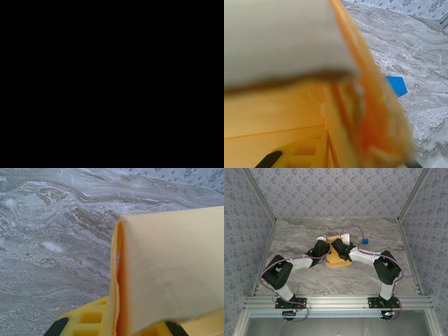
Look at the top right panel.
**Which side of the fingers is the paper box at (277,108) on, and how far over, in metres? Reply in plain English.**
Laterally, the paper box at (277,108) lies away from the gripper tips by 0.060 m left.

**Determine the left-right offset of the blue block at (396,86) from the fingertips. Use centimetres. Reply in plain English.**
The left-right offset of the blue block at (396,86) with respect to the end effector is 10.4 cm right.

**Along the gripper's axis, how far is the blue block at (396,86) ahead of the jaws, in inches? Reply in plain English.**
To be level with the blue block at (396,86), the gripper must still advance 5.7 in.

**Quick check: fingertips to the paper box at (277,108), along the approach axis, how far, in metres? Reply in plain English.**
The remaining forward travel before the fingers are even with the paper box at (277,108) is 0.042 m.

